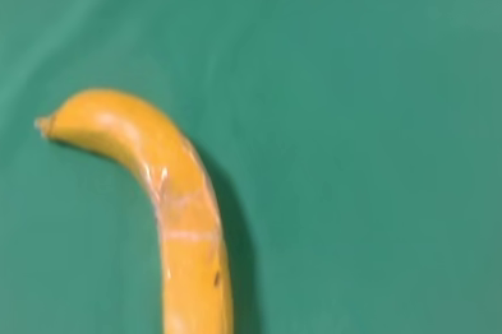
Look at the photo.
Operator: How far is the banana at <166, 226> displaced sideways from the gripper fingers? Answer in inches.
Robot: left: 0.5 inches
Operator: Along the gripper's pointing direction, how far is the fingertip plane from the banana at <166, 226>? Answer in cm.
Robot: 22.1 centimetres
